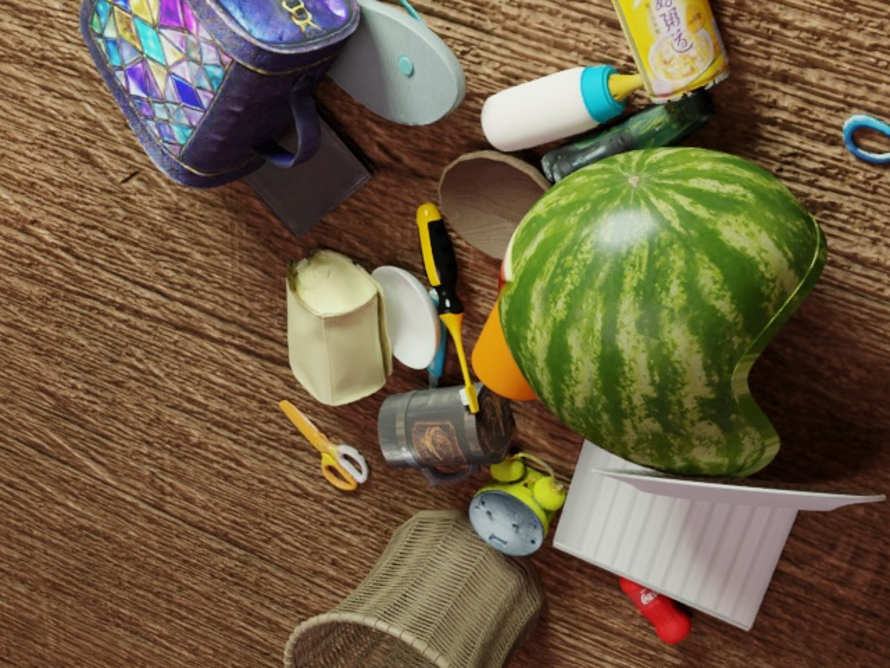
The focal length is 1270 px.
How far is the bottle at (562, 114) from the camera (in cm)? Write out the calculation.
Opposite edges: (482, 129), (642, 80)
Real span ~ 13.5 cm
Span in pixels = sqrt((642 - 482)**2 + (129 - 80)**2) = 167 px
Distance = focal length * real span / span in pixels = 1270 * 13.5 / 167 = 102.7 cm
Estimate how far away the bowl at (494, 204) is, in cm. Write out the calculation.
Opposite edges: (524, 160), (468, 245)
Real span ~ 8.8 cm
Span in pixels = sqrt((524 - 468)**2 + (245 - 160)**2) = 102 px
Distance = focal length * real span / span in pixels = 1270 * 8.8 / 102 = 109.6 cm
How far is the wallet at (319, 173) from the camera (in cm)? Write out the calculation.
Opposite edges: (270, 210), (350, 140)
Real span ~ 9.9 cm
Span in pixels = sqrt((350 - 270)**2 + (210 - 140)**2) = 106 px
Distance = focal length * real span / span in pixels = 1270 * 9.9 / 106 = 118.6 cm
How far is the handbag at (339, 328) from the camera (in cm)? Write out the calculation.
Opposite edges: (323, 249), (347, 404)
Real span ~ 15.1 cm
Span in pixels = sqrt((347 - 323)**2 + (404 - 249)**2) = 157 px
Distance = focal length * real span / span in pixels = 1270 * 15.1 / 157 = 122.1 cm
